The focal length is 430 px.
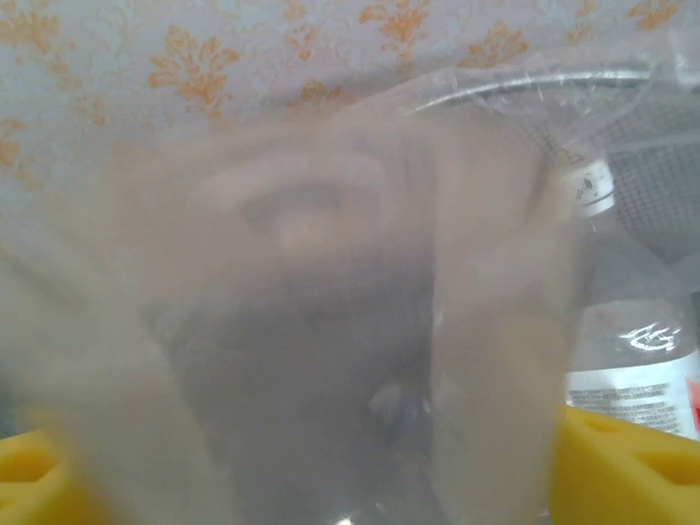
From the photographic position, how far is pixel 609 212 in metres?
0.166

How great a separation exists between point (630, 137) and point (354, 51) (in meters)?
0.196

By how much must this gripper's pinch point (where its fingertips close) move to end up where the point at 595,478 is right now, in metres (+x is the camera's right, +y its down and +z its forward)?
(0.042, 0.002, -0.021)

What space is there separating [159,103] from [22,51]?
0.074 meters

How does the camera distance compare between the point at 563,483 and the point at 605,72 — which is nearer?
the point at 563,483

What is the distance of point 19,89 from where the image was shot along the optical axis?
25.2cm

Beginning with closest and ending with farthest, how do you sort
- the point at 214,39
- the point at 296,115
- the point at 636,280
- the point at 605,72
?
the point at 605,72 → the point at 636,280 → the point at 214,39 → the point at 296,115

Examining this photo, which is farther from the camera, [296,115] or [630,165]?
[296,115]

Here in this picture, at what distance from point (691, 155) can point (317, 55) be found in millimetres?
222

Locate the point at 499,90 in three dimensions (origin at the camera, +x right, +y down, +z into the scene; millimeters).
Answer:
(55, -62, 152)

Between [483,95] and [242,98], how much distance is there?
197 millimetres

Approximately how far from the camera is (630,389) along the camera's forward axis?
6.01 inches

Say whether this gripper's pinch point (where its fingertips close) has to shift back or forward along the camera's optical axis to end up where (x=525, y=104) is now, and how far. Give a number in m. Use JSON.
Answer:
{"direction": "forward", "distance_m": 0.061}

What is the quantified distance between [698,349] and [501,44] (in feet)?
0.849

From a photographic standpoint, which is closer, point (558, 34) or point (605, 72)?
point (605, 72)

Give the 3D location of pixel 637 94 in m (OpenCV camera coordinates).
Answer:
(0.099, -0.057, 0.144)

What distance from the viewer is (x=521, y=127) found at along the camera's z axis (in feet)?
0.526

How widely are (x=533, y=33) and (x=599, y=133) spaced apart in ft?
0.705

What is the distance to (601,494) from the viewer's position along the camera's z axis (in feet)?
0.234

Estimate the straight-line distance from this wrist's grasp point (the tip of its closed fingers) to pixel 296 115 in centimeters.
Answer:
27.6

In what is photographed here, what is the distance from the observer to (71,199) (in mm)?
327

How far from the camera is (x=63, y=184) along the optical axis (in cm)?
31.5

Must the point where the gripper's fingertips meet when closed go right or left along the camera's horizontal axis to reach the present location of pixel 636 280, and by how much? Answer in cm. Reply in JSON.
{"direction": "right", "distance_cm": 11.3}

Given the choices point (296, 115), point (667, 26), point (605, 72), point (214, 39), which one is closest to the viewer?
point (605, 72)

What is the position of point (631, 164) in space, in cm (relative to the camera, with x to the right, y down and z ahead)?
(10.9, -3.8, 16.2)

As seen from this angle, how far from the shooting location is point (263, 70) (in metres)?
0.286

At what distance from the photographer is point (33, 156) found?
0.951 ft
